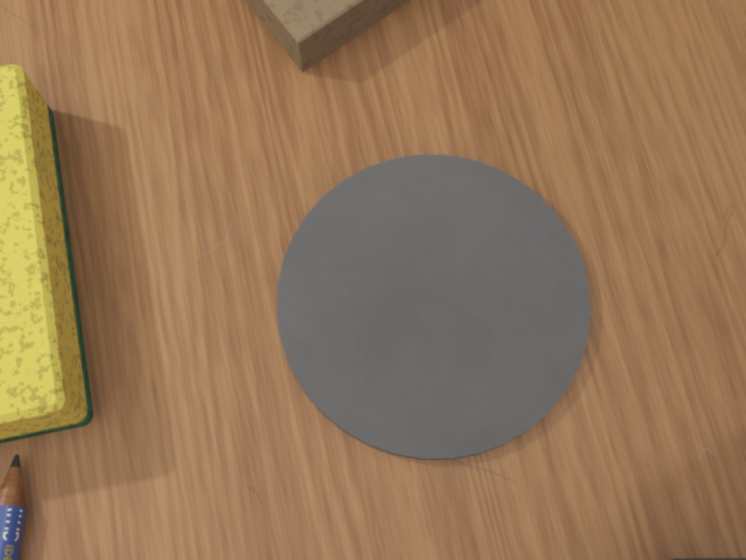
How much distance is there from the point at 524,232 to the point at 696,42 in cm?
9.7

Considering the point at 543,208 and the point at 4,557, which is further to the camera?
the point at 543,208

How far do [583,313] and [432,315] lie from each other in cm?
4.9

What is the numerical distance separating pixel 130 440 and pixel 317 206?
0.10 m

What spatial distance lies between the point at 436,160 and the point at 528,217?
36 millimetres

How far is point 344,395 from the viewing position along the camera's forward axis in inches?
12.23

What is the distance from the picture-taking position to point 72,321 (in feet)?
1.01

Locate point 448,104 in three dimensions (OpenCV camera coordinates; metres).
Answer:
(0.026, -0.061, 0.342)

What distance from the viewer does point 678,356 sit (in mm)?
318

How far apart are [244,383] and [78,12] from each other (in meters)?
0.15

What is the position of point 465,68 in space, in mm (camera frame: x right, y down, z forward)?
(32, -74, 346)

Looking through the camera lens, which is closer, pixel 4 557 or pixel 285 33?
pixel 4 557

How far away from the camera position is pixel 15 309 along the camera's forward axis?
28.8cm

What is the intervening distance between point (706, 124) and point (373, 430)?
0.16 m

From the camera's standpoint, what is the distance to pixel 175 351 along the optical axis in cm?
31.8

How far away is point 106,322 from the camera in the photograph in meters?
0.32

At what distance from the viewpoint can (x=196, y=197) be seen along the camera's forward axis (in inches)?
13.10

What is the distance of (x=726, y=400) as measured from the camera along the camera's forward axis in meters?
0.31

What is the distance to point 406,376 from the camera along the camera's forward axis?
312 mm

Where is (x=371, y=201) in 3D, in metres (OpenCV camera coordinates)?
(0.000, -0.026, 0.328)
